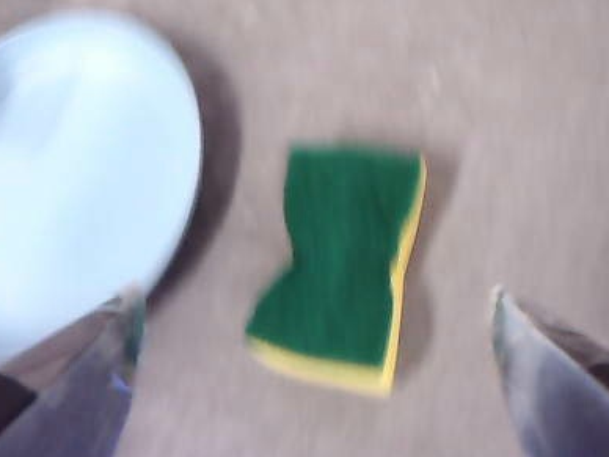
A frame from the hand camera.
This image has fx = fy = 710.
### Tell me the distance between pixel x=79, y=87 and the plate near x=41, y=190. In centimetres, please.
About 7.0 centimetres.

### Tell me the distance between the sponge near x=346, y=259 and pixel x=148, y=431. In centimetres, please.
About 23.0 centimetres.

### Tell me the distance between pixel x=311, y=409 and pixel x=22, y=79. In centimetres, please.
About 28.8 centimetres.

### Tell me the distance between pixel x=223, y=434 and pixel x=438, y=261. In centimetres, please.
About 13.0 centimetres.

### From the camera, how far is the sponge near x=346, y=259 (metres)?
Approximately 0.313 metres.

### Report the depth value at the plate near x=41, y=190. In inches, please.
Maybe 16.8 inches.

